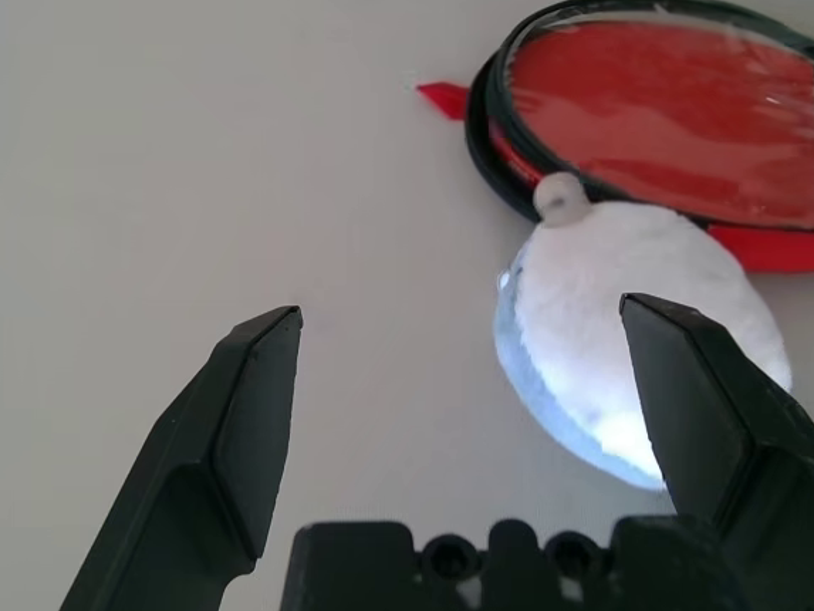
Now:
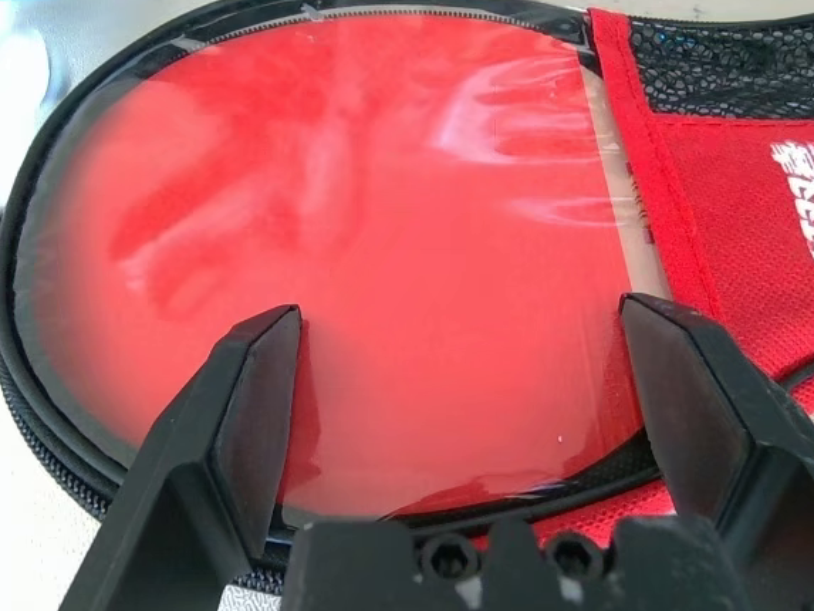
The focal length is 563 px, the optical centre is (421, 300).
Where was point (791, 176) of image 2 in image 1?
out of view
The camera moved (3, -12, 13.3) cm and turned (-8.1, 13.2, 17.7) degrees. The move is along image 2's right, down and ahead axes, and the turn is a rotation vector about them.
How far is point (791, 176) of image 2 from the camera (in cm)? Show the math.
Match in image 1: out of view, so can't triangulate
Depth ≈ 14.1 cm
